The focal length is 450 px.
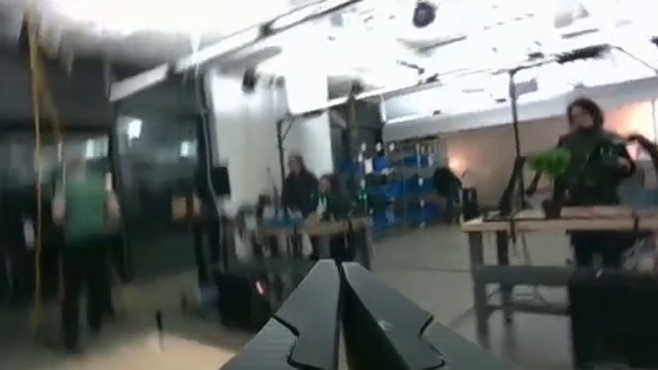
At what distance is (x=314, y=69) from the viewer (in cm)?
478.7

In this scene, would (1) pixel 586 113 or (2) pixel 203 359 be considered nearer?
(2) pixel 203 359

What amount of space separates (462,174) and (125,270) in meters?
3.370

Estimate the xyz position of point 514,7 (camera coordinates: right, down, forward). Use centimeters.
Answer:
(155.5, -148.9, 389.0)

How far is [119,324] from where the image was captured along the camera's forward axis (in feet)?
12.783

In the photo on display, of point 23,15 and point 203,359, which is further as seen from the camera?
point 23,15

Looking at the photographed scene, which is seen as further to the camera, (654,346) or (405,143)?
(405,143)

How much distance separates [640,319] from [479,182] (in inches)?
95.15

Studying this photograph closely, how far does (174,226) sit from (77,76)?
5.326ft

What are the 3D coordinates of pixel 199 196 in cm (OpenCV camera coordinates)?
(-127.0, 11.6, 431.1)

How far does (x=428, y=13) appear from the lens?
153.32 inches

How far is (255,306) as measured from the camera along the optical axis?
3.592 m

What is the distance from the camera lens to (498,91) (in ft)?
14.355

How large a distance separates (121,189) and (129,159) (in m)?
0.292

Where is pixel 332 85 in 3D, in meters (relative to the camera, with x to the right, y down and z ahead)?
(0.027, -1.048, 4.802)

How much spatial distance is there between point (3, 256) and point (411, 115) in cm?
397.8

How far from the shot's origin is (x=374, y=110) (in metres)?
4.864

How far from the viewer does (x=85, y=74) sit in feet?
13.103

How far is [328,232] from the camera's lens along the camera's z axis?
11.228ft

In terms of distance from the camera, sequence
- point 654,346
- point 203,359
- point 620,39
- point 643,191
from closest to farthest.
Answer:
point 203,359 → point 654,346 → point 643,191 → point 620,39

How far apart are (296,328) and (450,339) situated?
0.078ft

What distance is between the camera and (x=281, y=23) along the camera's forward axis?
3754 millimetres

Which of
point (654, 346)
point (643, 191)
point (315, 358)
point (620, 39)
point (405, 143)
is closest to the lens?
point (315, 358)
